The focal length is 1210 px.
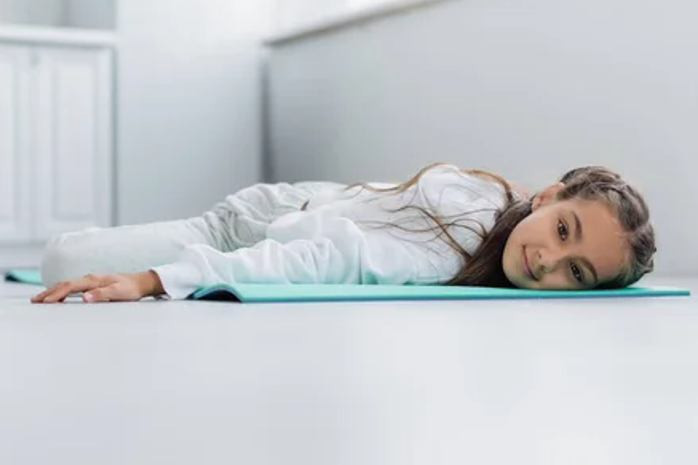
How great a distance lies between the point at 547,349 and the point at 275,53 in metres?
3.85

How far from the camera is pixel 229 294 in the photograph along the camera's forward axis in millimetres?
1875

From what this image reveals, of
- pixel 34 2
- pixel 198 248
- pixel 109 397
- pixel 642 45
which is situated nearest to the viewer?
pixel 109 397

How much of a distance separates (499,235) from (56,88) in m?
2.73

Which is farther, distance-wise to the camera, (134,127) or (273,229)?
(134,127)

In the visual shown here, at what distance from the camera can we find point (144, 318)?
1.53 m

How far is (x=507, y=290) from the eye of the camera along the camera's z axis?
199 cm

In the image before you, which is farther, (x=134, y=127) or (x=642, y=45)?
(x=134, y=127)

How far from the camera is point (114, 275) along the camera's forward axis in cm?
189

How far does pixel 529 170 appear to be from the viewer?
3.34 metres

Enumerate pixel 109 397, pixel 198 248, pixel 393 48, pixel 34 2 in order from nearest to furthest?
pixel 109 397
pixel 198 248
pixel 393 48
pixel 34 2

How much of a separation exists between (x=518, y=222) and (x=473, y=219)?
77mm

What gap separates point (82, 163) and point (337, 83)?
3.25 ft

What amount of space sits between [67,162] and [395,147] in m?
1.25

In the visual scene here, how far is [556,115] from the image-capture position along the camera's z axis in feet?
10.7

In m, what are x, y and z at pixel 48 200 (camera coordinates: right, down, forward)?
(-1.09, -0.12, 4.41)

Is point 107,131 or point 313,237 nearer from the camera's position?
point 313,237

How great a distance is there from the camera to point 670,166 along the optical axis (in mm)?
2887

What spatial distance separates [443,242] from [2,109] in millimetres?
2651

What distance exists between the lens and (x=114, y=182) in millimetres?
4638

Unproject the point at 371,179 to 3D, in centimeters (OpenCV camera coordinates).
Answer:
(8, -19, 430)

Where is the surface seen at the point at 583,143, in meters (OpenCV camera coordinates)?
(0.61, -0.23, 3.15)

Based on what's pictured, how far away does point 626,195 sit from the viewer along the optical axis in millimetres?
1929
